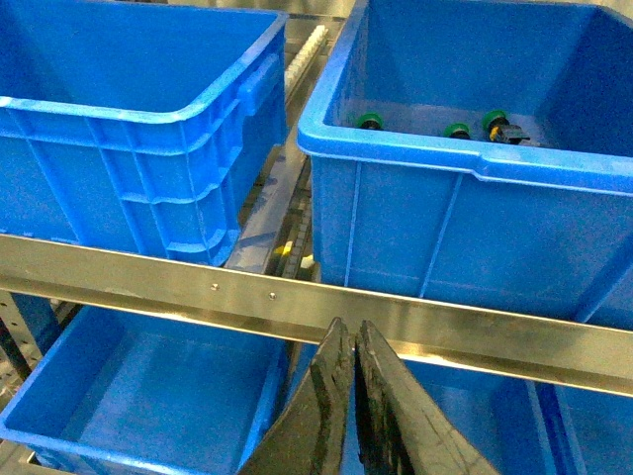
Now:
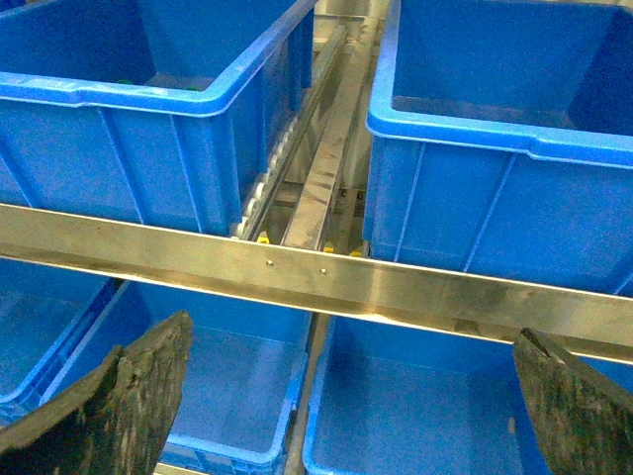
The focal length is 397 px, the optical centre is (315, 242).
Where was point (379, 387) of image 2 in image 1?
hidden
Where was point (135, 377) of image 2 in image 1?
on the gripper
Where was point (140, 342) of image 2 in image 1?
on the gripper
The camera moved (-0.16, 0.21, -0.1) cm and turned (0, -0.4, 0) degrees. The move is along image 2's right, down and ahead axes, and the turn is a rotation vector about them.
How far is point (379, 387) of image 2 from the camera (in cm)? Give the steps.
In image 1: hidden, so can't triangulate
Estimated depth: about 85.3 cm
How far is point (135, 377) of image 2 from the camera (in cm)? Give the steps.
In image 1: it moves with the camera, so can't triangulate
Estimated depth: about 7.7 cm
